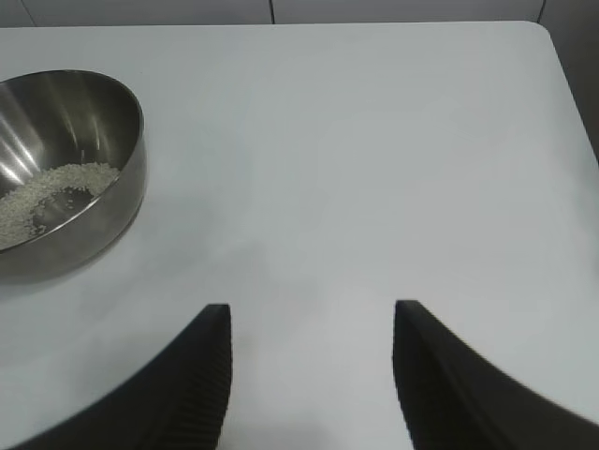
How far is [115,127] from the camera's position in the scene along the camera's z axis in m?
0.42

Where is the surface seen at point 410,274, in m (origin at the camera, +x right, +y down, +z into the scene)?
(0.081, 0.045, 0.363)

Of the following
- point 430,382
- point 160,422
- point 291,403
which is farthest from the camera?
point 291,403

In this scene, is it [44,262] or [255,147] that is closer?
[44,262]

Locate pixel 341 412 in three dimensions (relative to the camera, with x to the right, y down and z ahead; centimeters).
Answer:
(2.4, 12.1, 29.7)

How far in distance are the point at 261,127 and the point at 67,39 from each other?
314 millimetres

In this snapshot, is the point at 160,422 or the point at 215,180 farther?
the point at 215,180

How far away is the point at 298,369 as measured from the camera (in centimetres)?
31.6

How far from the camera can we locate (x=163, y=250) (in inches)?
15.14

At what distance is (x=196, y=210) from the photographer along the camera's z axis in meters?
0.41

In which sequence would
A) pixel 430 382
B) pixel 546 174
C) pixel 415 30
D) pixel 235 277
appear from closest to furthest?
pixel 430 382, pixel 235 277, pixel 546 174, pixel 415 30

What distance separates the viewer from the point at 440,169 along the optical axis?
43.8cm

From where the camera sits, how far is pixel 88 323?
0.34 m

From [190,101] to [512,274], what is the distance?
14.16 inches

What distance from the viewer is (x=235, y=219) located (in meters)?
0.40

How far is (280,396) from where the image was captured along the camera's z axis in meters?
0.30

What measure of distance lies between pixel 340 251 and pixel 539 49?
1.259 ft

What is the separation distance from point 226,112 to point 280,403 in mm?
309

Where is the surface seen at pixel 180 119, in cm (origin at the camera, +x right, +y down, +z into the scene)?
(-12.7, -9.8, 49.8)

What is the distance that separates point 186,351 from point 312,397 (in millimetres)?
231

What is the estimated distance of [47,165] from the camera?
438 millimetres

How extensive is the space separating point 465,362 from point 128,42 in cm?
62.2
